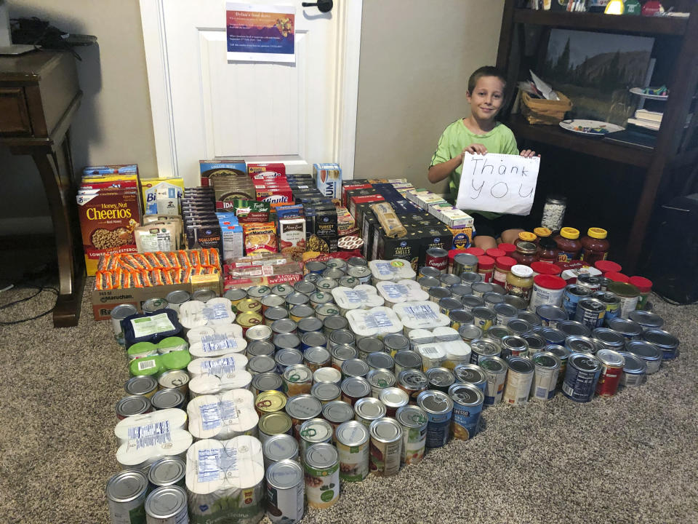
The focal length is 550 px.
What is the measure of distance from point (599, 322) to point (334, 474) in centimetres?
109

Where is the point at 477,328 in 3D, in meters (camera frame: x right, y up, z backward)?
(0.39, -0.20, -1.67)

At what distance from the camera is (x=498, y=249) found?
7.09ft

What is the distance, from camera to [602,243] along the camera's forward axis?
2.21m

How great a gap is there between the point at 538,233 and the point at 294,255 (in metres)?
1.00

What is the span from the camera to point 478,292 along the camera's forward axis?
1923 mm

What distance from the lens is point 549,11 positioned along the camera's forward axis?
2.37 meters

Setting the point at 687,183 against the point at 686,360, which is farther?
the point at 687,183

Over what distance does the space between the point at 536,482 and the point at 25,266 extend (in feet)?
6.67

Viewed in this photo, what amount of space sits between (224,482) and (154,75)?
5.84ft

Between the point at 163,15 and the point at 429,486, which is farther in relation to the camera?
the point at 163,15

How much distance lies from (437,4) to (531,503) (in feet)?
7.08

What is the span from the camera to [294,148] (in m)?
2.64

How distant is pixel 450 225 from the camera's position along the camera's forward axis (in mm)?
2256

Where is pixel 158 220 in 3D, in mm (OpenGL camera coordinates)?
(-754, 166, -2178)

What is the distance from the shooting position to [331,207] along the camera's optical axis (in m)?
2.26

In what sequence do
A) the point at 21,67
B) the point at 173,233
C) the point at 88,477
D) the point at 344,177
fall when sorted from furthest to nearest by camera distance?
the point at 344,177
the point at 173,233
the point at 21,67
the point at 88,477

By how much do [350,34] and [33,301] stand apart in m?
1.69

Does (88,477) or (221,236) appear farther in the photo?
(221,236)

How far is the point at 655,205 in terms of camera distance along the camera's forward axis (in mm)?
2150

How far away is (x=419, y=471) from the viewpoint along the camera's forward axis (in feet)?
4.45

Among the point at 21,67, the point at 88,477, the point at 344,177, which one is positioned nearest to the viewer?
the point at 88,477

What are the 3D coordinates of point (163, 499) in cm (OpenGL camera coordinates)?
(-37, -47, -108)
